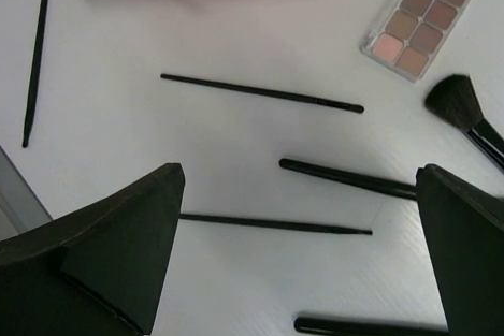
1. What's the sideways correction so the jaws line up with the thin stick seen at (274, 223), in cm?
Left 2.0cm
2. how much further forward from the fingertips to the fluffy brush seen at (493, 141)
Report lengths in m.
0.097m
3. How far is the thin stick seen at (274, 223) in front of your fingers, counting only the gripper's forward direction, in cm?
6.3cm
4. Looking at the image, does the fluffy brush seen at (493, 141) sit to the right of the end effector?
Yep
